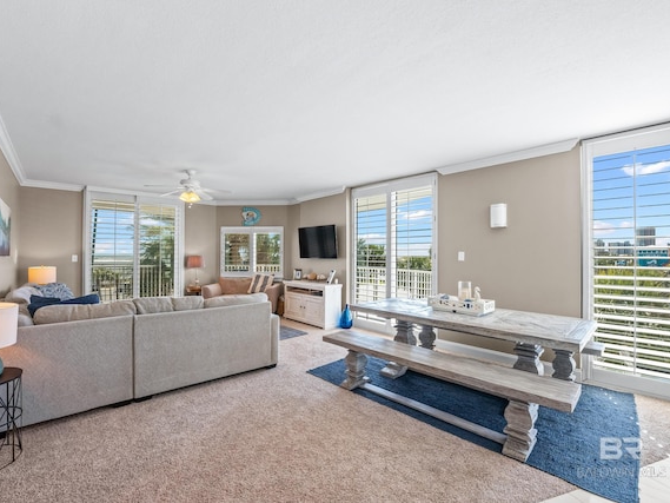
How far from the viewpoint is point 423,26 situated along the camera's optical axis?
174 cm

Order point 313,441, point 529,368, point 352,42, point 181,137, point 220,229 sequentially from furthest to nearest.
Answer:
point 220,229, point 181,137, point 529,368, point 313,441, point 352,42

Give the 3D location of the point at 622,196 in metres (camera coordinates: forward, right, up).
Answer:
(3.21, 2.70, 0.52)

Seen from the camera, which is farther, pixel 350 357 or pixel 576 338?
pixel 350 357

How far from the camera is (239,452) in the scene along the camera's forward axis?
2096 mm

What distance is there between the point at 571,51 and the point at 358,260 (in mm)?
4201

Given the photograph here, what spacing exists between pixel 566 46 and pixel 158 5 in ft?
7.20

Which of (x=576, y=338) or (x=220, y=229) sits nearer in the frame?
(x=576, y=338)

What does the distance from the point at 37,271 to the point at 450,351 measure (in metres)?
5.96

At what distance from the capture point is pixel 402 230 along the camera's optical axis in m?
5.10

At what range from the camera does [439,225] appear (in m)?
4.63

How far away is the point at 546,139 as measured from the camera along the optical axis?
11.3 feet

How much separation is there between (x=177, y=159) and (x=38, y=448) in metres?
3.18

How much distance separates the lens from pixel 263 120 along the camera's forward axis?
2947 millimetres

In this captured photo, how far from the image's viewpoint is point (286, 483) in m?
1.83

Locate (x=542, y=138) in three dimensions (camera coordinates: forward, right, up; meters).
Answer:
(3.40, 2.08, 1.14)

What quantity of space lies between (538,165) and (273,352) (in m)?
3.57

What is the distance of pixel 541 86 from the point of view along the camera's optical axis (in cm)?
237

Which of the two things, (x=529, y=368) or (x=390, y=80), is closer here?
(x=390, y=80)

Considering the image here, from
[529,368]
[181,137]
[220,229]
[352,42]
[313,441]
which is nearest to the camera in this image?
[352,42]

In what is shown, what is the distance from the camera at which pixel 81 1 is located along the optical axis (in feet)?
4.94

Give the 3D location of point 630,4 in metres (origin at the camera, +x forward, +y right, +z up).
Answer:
(1.62, 1.40, 1.18)

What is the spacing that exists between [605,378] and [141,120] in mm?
5021
